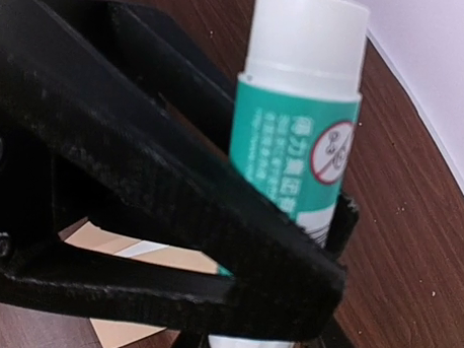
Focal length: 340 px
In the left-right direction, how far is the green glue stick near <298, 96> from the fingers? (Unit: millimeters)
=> Right by 4 millimeters
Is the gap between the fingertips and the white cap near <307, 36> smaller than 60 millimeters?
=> No
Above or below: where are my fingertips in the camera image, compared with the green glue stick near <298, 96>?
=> Below
